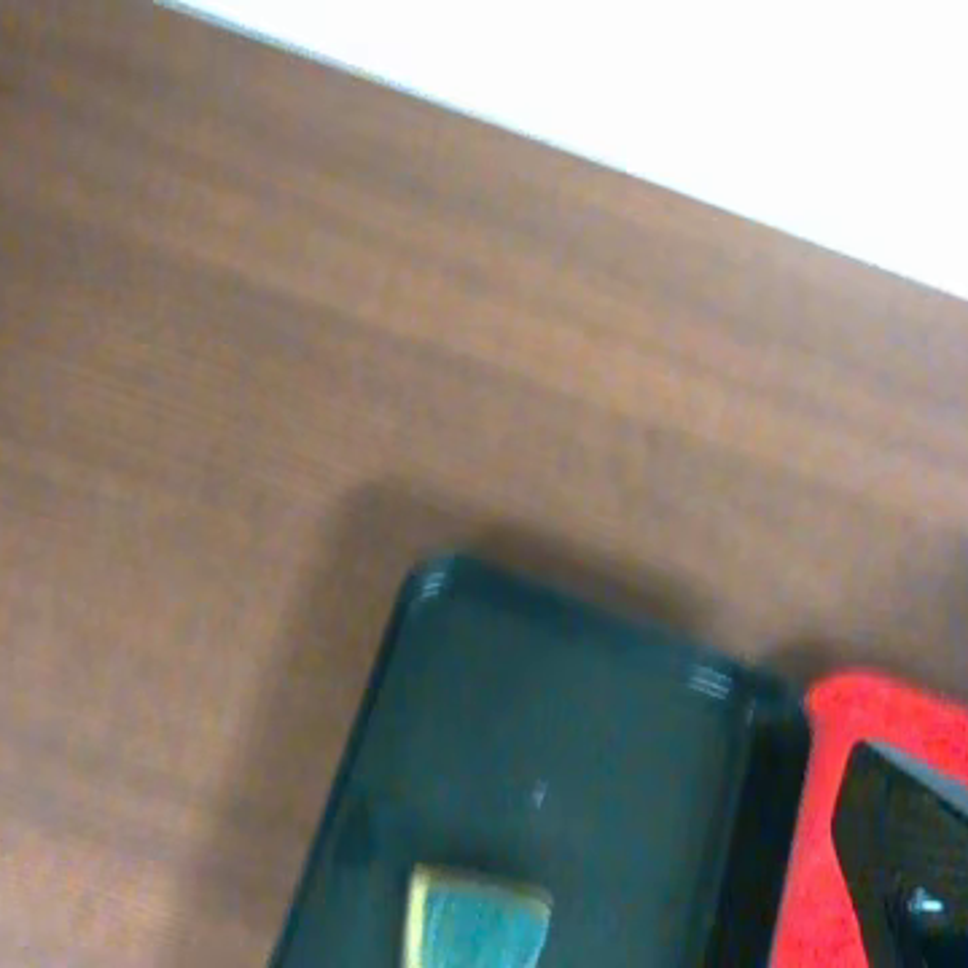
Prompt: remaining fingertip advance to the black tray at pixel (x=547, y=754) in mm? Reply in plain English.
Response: 227 millimetres from the fingertips.

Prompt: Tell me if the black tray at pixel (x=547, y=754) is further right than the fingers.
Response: Yes.

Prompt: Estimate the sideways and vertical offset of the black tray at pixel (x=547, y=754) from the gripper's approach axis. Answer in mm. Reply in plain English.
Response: Go 59 millimetres right and 207 millimetres down.

